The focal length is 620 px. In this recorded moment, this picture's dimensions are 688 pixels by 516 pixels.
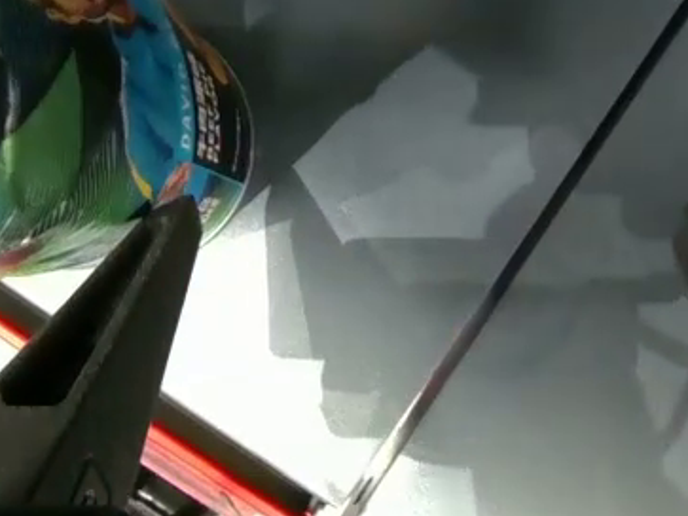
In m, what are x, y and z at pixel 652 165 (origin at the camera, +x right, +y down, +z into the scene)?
(0.095, -0.028, 0.182)

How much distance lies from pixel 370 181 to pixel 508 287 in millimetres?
52

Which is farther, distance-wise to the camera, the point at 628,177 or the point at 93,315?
the point at 628,177

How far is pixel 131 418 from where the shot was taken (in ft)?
0.315

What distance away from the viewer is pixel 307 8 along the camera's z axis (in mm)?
189

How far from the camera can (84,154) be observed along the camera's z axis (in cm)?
8.6

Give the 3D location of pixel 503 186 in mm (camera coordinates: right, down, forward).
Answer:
(48, -22, 185)

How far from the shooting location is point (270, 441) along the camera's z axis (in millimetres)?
186

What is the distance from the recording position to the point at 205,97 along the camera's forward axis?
12.9 centimetres

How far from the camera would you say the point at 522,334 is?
0.183 metres

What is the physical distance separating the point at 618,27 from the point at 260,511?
181 mm

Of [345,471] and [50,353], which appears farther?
[345,471]

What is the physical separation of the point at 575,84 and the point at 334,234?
0.285ft

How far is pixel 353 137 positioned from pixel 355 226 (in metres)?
0.027

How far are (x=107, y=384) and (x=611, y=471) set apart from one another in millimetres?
151

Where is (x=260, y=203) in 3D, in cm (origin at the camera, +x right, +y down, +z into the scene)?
(-2.5, -1.6, 18.9)

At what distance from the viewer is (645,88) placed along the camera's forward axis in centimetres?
18.3

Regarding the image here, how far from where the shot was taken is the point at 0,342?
0.194 m

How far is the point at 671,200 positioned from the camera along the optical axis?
0.182 metres
